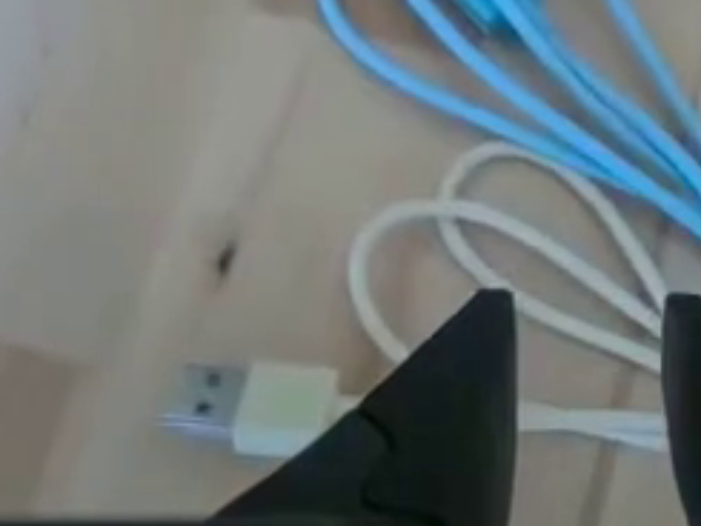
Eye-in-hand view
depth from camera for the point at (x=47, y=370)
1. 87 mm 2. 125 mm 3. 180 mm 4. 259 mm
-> 3.
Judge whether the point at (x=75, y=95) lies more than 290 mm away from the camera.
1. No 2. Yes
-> 1.
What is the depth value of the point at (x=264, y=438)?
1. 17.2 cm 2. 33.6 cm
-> 1.
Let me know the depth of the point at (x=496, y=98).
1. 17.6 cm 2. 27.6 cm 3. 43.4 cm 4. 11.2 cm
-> 1.
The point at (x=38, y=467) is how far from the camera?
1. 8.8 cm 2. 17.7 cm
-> 2.
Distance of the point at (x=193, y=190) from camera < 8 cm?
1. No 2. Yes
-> 1.
